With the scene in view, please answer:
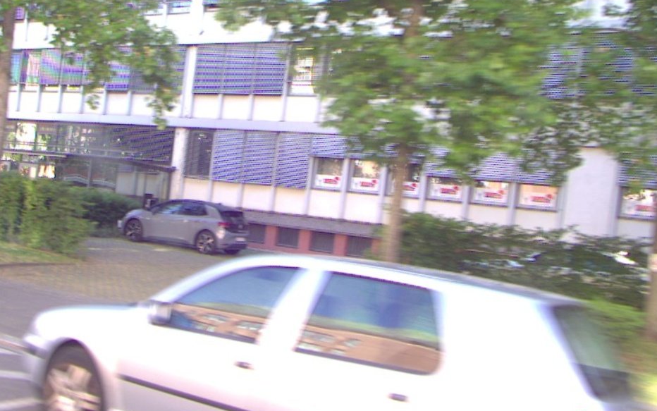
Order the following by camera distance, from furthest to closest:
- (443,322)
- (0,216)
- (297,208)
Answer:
(297,208)
(0,216)
(443,322)

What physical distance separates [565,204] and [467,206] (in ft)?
9.66

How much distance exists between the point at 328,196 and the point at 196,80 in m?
7.57

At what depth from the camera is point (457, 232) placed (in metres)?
16.0

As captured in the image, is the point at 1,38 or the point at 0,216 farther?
the point at 0,216

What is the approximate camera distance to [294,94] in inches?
1047

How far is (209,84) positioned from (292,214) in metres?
6.36

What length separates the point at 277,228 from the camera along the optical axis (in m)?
26.6

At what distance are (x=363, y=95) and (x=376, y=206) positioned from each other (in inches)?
633

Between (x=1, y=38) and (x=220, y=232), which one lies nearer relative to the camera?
(x=1, y=38)

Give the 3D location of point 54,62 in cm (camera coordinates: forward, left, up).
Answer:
(3184, 1294, 652)

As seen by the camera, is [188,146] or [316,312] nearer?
[316,312]

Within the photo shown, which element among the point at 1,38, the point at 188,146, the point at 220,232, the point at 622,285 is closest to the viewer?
the point at 1,38

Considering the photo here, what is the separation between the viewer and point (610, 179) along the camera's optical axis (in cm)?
2170

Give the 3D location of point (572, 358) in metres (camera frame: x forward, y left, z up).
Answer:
(4.18, -1.40, -0.86)

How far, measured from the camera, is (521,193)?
900 inches

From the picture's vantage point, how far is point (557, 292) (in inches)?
618

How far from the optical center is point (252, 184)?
88.6 feet

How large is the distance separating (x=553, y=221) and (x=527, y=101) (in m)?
14.5

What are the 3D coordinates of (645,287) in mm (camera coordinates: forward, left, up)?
(15889, -6789, -1734)

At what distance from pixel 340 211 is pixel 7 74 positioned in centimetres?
1394

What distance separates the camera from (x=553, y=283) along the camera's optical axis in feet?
51.1

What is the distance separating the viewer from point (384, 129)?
877 centimetres
